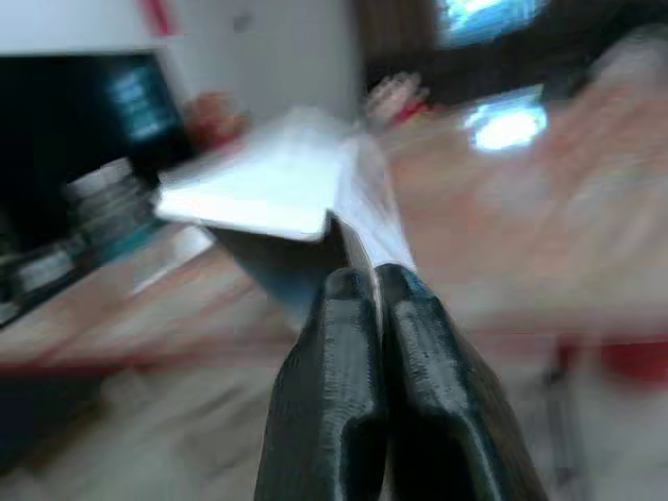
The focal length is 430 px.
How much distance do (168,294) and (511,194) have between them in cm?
37.1

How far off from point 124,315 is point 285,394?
17.12 inches

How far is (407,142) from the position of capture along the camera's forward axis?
77.4cm

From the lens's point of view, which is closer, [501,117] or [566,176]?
[566,176]

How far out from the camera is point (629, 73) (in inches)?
32.53

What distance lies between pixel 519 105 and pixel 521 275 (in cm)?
62.4

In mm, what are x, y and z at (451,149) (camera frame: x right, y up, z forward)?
(182, 160, 670)

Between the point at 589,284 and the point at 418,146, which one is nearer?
the point at 589,284

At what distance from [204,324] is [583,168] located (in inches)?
15.79

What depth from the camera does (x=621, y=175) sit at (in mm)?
391

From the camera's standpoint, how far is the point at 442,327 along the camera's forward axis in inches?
2.66

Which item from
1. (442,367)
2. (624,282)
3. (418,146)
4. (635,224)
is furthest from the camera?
(418,146)

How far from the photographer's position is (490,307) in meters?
0.27

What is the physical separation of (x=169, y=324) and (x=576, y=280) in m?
0.33

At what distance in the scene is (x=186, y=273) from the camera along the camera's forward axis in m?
0.50

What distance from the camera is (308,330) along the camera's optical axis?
7.1 cm

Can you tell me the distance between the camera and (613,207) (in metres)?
0.34

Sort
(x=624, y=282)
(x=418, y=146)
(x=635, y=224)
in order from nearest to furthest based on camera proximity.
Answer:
(x=624, y=282) → (x=635, y=224) → (x=418, y=146)

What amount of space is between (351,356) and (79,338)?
452mm

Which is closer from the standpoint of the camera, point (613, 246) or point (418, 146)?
point (613, 246)

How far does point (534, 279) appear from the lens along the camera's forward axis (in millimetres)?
287

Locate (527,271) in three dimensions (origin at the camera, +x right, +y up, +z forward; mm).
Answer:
(134, -15, 296)

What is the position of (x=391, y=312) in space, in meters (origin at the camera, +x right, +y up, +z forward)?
(0.009, -0.011, 0.073)
